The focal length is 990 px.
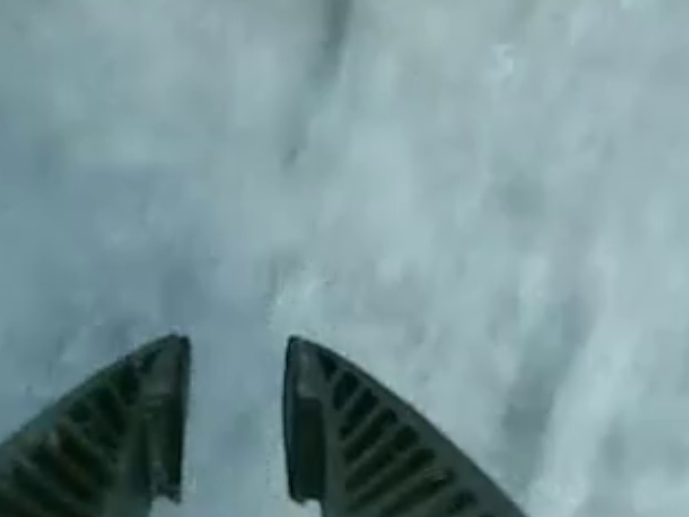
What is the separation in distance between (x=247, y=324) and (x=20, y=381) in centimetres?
3.3

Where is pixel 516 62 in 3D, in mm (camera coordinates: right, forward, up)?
(27, 155, 31)

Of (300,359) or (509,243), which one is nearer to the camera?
(300,359)

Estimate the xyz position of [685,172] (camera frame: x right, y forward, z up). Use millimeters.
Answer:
(53, 156, 13)

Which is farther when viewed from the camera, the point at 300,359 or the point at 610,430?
the point at 610,430

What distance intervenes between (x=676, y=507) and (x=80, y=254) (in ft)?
0.308

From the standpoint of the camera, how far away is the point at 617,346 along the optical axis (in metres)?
0.152

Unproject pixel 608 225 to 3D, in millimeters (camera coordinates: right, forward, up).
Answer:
(40, 154, 5)

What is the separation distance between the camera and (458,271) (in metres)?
0.150

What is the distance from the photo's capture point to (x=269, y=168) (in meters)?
0.148

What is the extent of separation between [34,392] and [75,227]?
0.079 ft

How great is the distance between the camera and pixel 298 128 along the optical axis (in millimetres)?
149

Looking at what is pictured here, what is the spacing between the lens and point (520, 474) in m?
0.147

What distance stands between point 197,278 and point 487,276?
0.142ft

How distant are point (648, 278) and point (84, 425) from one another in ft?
0.289

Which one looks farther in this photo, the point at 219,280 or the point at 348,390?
the point at 219,280

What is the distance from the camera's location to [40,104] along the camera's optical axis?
0.145 metres

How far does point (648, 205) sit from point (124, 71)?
0.271 feet

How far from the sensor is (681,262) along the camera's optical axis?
15.4 cm

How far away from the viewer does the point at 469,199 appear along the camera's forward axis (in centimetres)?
15.1

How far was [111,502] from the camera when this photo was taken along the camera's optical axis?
9.9cm
